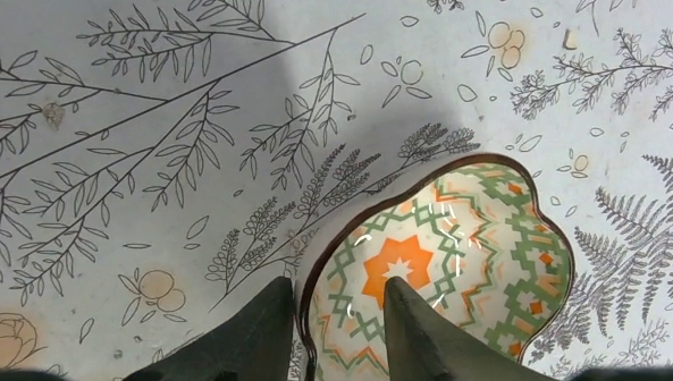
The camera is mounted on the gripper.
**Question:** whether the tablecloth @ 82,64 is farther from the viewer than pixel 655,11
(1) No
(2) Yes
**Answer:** 1

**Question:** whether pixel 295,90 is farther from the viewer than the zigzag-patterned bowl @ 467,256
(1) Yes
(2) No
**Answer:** 2

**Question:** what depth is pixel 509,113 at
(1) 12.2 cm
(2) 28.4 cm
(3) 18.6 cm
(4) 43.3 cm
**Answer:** 3

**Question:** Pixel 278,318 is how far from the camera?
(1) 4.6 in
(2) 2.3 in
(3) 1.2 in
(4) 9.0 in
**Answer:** 1

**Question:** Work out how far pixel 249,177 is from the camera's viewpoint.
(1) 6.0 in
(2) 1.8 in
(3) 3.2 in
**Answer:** 1

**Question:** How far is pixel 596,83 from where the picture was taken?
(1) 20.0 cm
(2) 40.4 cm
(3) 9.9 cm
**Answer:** 1

